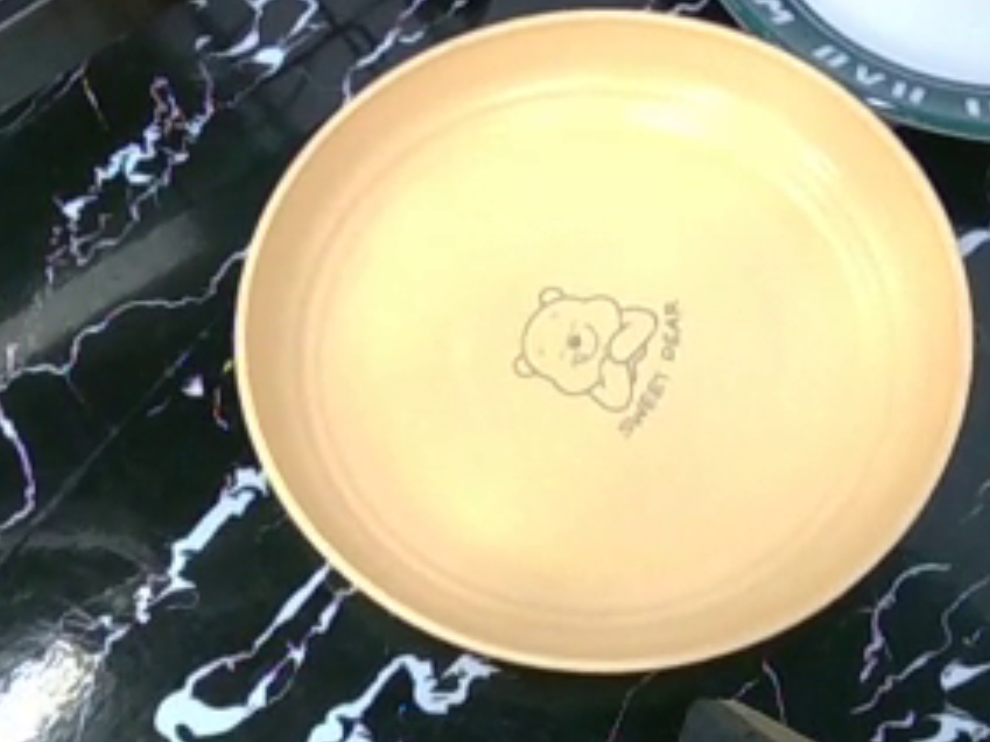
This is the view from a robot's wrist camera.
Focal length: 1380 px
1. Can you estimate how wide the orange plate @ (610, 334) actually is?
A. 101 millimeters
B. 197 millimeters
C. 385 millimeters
B
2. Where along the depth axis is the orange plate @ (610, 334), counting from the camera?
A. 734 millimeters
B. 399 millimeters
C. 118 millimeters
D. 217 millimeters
B
